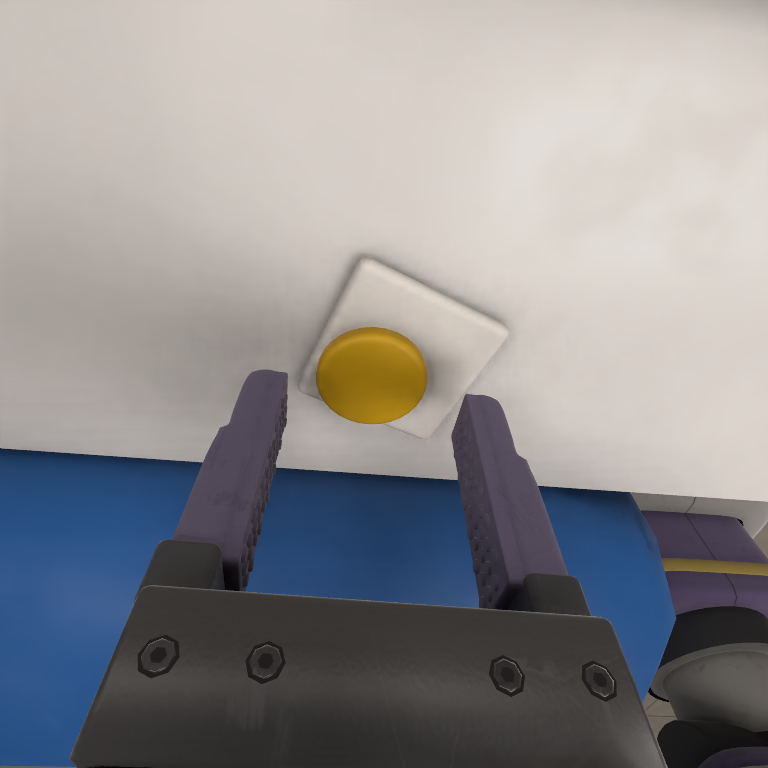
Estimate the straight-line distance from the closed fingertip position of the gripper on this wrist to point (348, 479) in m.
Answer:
0.058

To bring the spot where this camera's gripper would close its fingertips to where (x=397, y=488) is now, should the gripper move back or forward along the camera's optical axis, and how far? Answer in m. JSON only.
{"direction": "forward", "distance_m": 0.048}

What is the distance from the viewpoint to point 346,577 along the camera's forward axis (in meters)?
0.158

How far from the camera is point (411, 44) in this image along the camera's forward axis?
0.100 m

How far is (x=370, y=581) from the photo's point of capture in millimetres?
159

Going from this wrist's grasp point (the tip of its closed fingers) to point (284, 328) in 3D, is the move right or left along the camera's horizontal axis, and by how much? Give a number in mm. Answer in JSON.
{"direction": "left", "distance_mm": 27}

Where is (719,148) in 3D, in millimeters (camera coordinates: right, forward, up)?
(82, 113, 57)

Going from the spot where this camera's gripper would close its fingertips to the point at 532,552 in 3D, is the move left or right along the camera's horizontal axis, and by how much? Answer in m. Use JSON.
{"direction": "right", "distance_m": 0.031}

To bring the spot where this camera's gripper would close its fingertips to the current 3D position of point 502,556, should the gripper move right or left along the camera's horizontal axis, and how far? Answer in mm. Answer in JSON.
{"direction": "right", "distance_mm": 25}

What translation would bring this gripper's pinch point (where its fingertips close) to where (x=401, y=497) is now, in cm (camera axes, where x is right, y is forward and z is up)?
(0.9, 4.6, -3.7)

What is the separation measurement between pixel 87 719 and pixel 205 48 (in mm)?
120

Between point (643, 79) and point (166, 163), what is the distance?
0.113 metres

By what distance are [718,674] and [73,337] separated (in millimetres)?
496

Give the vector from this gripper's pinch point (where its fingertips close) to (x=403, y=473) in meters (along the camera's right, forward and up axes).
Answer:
(0.010, 0.048, -0.028)

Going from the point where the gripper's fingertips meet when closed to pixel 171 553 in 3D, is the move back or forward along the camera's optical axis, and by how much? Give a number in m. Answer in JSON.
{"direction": "back", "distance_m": 0.055}

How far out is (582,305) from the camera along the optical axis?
0.138 metres

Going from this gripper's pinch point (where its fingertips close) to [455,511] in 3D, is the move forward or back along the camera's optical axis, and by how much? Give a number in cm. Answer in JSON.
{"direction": "forward", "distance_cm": 4.5}

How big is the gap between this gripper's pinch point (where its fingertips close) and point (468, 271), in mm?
46

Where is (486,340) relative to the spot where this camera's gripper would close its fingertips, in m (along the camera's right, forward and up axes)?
(0.033, 0.007, 0.019)

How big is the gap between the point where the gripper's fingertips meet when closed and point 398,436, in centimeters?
4.0
